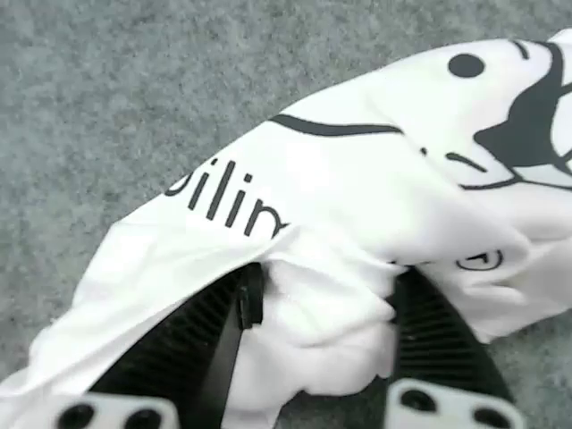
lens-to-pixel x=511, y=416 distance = 7cm
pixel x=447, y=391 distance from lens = 8cm
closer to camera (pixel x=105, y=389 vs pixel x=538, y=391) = pixel x=105, y=389
